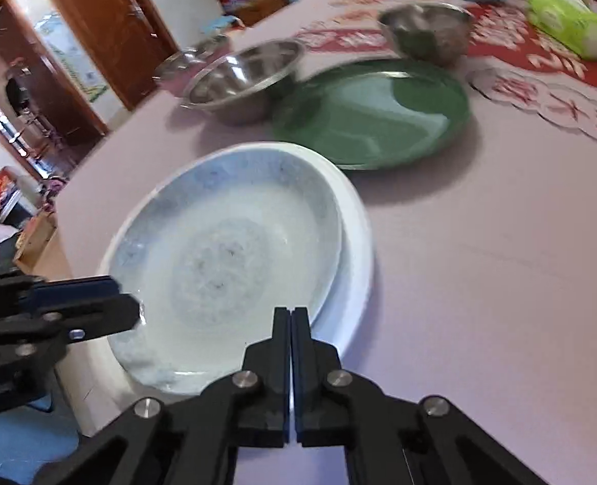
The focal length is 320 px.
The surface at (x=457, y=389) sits 0.131 m from the camera.
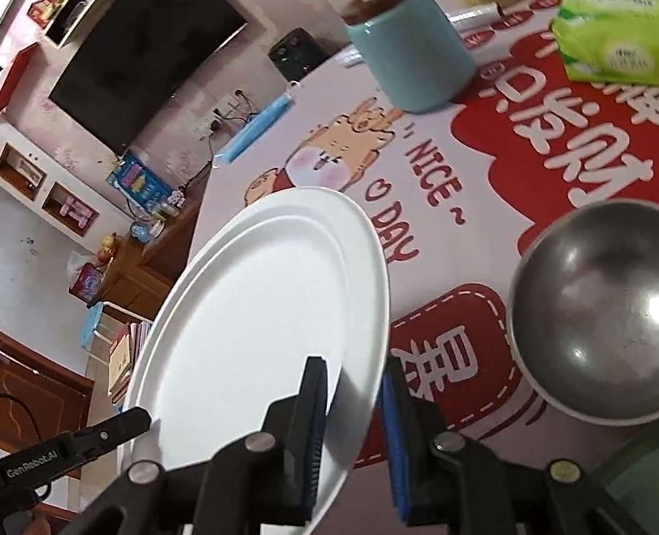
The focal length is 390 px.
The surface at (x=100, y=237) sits 2.361 m from the camera.
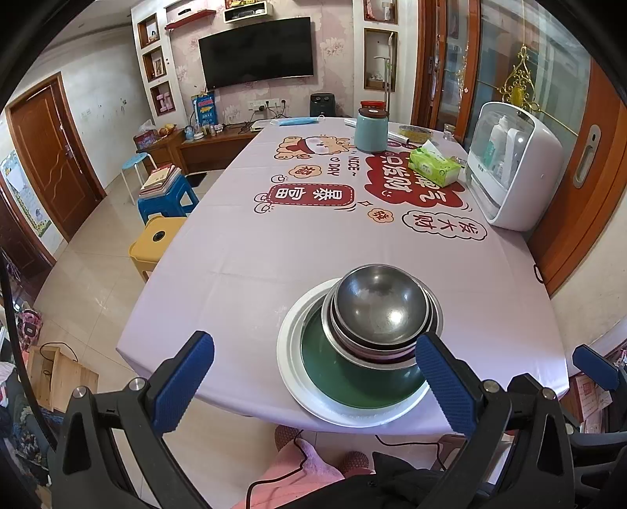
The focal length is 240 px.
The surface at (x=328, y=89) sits 1.831 m from the camera.
